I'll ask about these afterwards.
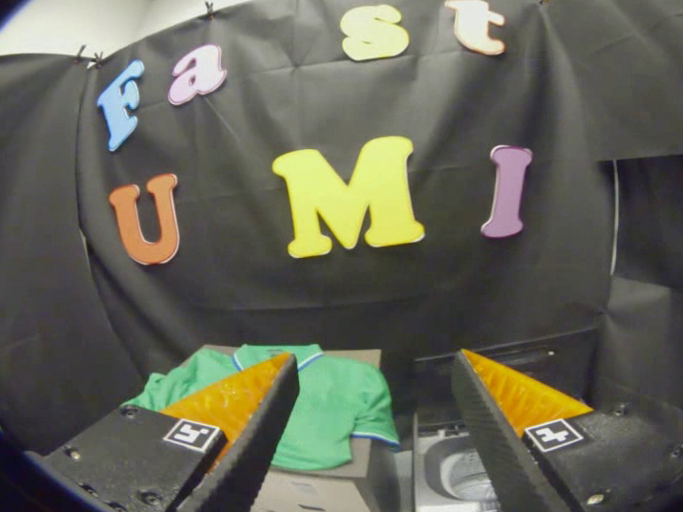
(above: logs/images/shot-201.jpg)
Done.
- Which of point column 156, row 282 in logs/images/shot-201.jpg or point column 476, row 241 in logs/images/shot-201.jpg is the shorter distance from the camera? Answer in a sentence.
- Between point column 476, row 241 in logs/images/shot-201.jpg and point column 156, row 282 in logs/images/shot-201.jpg, the nearer to the camera turns out to be point column 476, row 241 in logs/images/shot-201.jpg.
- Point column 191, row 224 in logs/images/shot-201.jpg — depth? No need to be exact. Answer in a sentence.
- The photo places point column 191, row 224 in logs/images/shot-201.jpg at a depth of 909 mm.
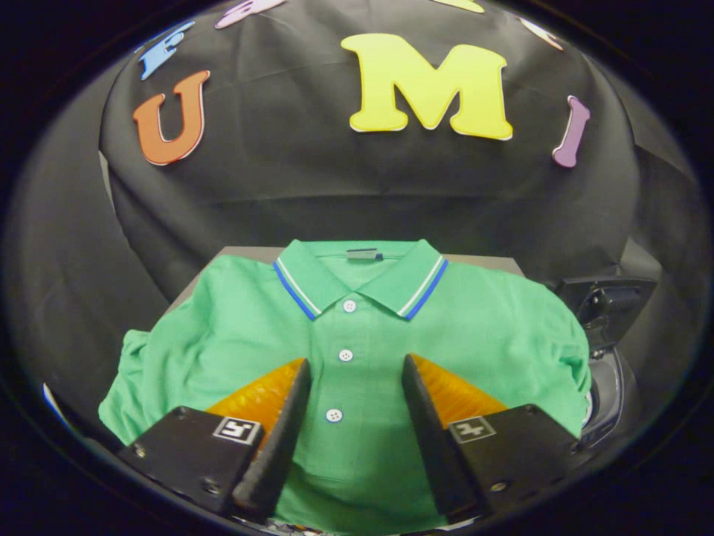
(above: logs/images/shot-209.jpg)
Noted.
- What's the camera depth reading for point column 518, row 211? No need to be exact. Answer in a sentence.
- Judging by eye, point column 518, row 211 is 590 mm from the camera.
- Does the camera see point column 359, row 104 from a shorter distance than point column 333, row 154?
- Yes
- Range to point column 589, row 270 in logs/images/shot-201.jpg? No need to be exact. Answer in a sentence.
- The range from the camera to point column 589, row 270 in logs/images/shot-201.jpg is 758 mm.
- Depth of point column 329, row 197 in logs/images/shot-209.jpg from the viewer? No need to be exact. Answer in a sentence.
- Point column 329, row 197 in logs/images/shot-209.jpg has a depth from the camera of 621 mm.
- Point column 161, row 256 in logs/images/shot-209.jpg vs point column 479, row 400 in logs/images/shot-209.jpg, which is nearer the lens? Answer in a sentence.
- For point column 161, row 256 in logs/images/shot-209.jpg versus point column 479, row 400 in logs/images/shot-209.jpg, closer to the camera is point column 479, row 400 in logs/images/shot-209.jpg.
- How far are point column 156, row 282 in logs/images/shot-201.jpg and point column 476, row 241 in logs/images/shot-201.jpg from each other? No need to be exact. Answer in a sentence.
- Measured in 3D, the distance from point column 156, row 282 in logs/images/shot-201.jpg to point column 476, row 241 in logs/images/shot-201.jpg is 1100 mm.
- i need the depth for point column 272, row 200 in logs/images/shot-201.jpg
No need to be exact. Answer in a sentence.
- The z-distance from the camera to point column 272, row 200 in logs/images/shot-201.jpg is 860 mm.
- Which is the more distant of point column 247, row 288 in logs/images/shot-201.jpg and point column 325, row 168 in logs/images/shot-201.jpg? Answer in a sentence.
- Of point column 247, row 288 in logs/images/shot-201.jpg and point column 325, row 168 in logs/images/shot-201.jpg, the one sitting further away is point column 247, row 288 in logs/images/shot-201.jpg.
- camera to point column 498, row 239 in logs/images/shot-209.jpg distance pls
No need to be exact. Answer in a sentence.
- The photo places point column 498, row 239 in logs/images/shot-209.jpg at a depth of 671 mm.
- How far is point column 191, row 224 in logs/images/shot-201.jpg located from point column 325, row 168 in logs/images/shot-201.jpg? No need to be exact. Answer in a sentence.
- Measured in 3D, the distance from point column 191, row 224 in logs/images/shot-201.jpg to point column 325, row 168 in logs/images/shot-201.jpg is 481 mm.
